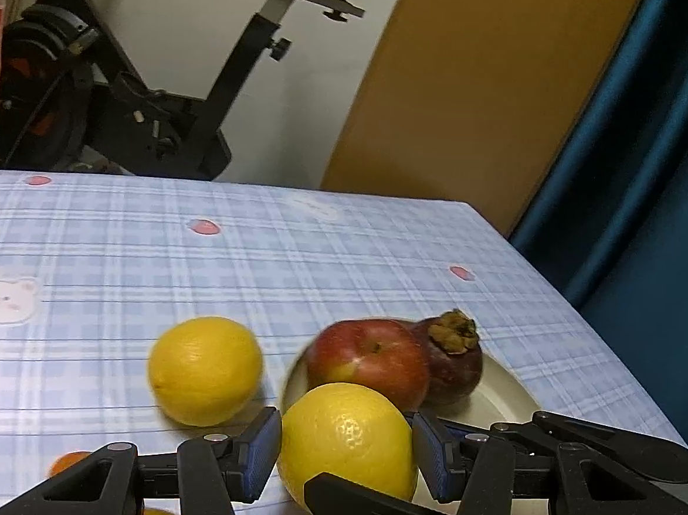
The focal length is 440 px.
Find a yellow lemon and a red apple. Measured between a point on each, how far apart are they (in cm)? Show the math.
Yellow lemon: pixel (204, 367), depth: about 18.6 cm
Red apple: pixel (376, 353), depth: about 21.4 cm
Gap in the image plane: about 7.8 cm
Depth gap = 21.4 - 18.6 = 2.8 cm
Straight-line distance = sqrt(gap in the image plane^2 + depth gap^2) = sqrt(7.8^2 + 2.8^2) = 8.3 cm
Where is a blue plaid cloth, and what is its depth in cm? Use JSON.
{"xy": [90, 266], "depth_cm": 26.3}
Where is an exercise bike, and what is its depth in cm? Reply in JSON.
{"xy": [54, 110], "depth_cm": 83.8}
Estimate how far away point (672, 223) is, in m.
0.418
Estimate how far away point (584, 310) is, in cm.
56.6
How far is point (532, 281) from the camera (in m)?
0.491
